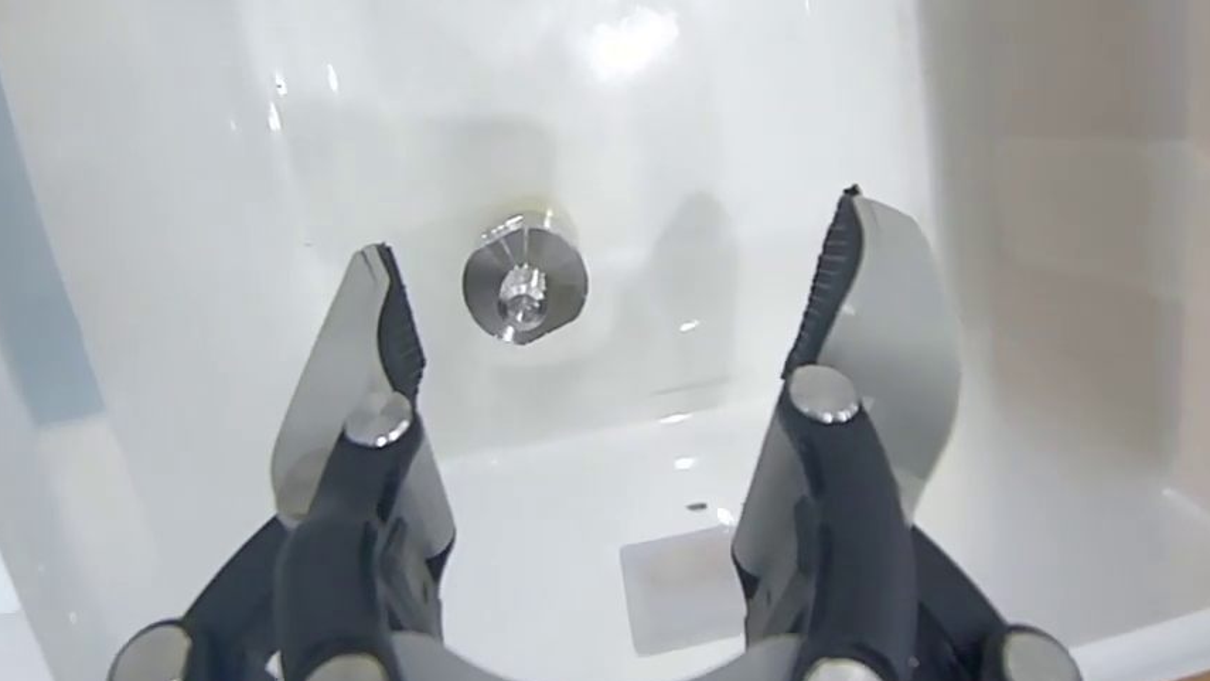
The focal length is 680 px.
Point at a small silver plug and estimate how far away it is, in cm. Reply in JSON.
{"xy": [521, 286], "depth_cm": 13.1}
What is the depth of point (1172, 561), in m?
0.116
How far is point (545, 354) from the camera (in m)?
0.185
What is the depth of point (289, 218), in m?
0.170
